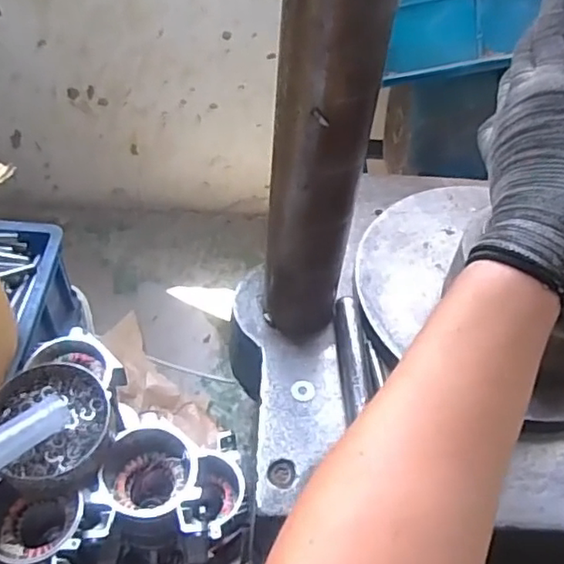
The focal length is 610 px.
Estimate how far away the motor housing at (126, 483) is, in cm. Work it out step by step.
Edge pixels: (176, 427), (119, 531)
Real span ≈ 13.0 cm
Apparent span = √((176 - 119)² + (531 - 427)²) = 119 px
Depth = focal length · real span / apparent span = 610 · 13.0 / 119 = 66.6 cm
